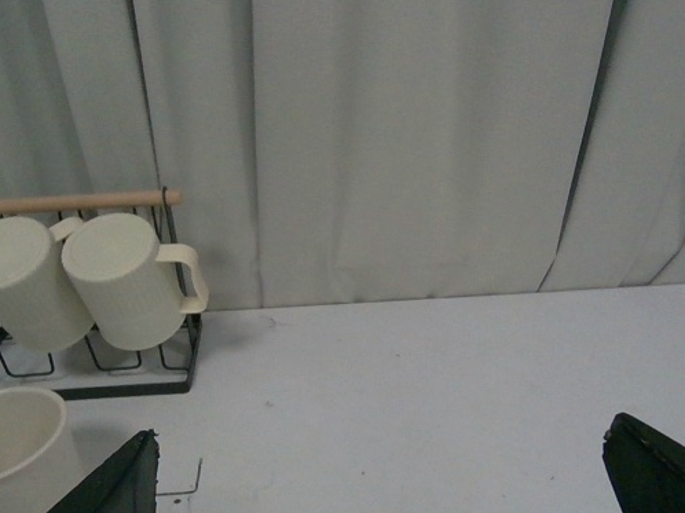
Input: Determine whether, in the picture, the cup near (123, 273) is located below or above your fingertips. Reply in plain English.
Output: The cup near (123, 273) appears above the fingertips in the picture.
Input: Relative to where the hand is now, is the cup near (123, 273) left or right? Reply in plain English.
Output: With the gripper as reference, the cup near (123, 273) sits to the left.
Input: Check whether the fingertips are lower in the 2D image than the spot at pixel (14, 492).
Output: No.
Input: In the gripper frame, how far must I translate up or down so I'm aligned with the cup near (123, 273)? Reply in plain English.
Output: In the tool frame, the vertical correction needed to align with the cup near (123, 273) is 11.5 centimeters down.
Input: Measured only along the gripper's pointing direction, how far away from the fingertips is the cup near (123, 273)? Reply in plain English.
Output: In the gripper's forward direction, the gap from the tips to the cup near (123, 273) measures 30.1 centimeters.
